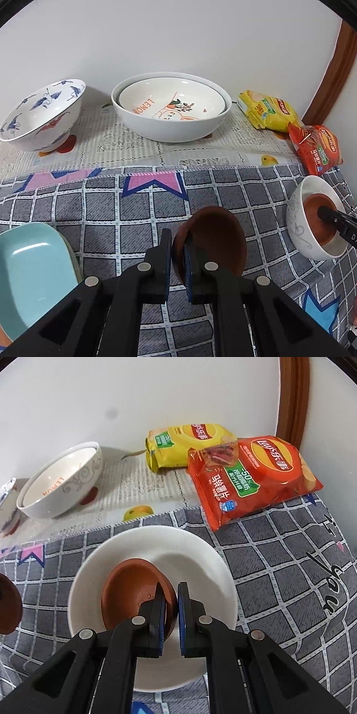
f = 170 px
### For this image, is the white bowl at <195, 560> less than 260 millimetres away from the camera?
Yes

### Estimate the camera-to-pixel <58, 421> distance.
237 millimetres

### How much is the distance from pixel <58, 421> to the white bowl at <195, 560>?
400 millimetres

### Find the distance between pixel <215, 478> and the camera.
177 millimetres

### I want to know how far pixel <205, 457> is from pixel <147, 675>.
223 millimetres

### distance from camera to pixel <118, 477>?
292 millimetres

